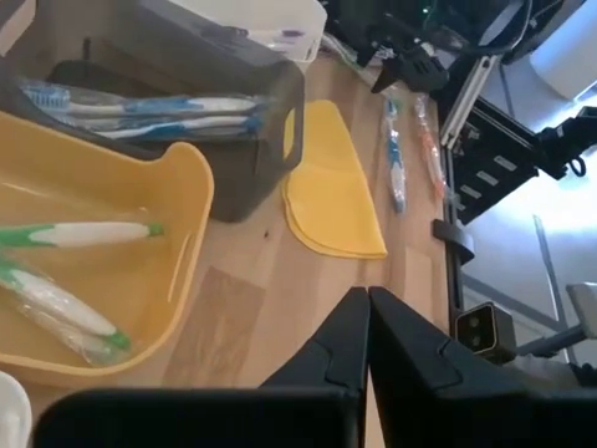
Pick the nearer of the point at 520,276 and the point at 34,280.
Answer: the point at 34,280
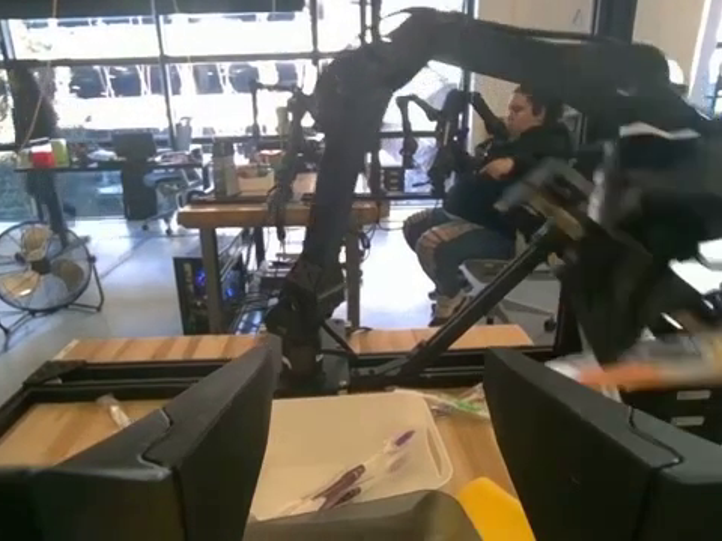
Pick the nearer of the point at 512,447 and the point at 14,238.
Answer: the point at 512,447
